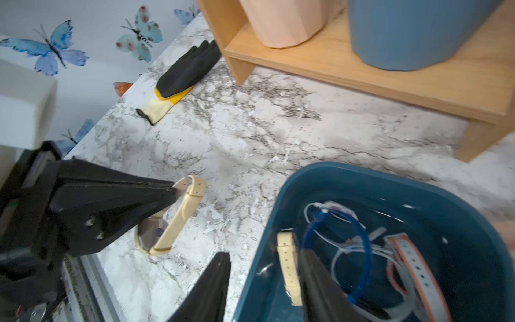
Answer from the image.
| the beige watch at 156,235 distance from viewpoint | 6.4 inches. |
| the cream strap at 194,193 relative to gripper | Left: 2.0 inches, up: 0.1 inches, forward: 2.1 inches. |
| the beige watch at 156,235 left/right of gripper | Left. |
